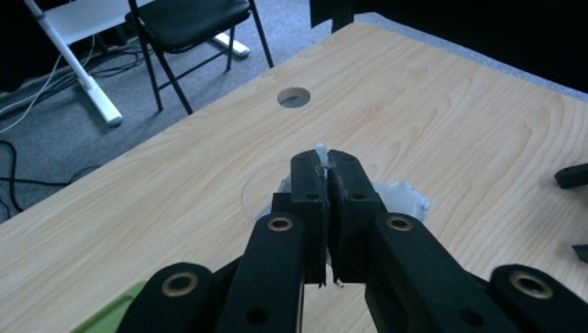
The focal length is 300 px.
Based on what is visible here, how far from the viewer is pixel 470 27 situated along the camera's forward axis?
81.8 cm

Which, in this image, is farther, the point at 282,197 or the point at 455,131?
the point at 455,131

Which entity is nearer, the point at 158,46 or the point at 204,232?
the point at 204,232

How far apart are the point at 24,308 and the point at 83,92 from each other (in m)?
1.72

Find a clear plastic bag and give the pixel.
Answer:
(400,200)

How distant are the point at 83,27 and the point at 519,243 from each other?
1872 mm

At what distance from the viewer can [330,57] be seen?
0.51 m

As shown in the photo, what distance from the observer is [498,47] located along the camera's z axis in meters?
0.78

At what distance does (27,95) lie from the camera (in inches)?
65.07

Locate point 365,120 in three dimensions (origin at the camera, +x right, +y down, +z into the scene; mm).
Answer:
(96, -63, 406)

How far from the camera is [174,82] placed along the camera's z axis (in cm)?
111.0

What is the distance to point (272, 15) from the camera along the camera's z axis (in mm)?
1929

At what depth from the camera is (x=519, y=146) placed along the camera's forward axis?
0.35 metres

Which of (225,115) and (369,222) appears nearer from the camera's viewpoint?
(369,222)

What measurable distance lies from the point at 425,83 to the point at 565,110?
17.4 centimetres

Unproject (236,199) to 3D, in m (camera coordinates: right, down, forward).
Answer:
(-0.066, 0.037, 0.343)

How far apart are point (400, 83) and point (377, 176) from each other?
0.18 meters

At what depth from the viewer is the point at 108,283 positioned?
29.3cm
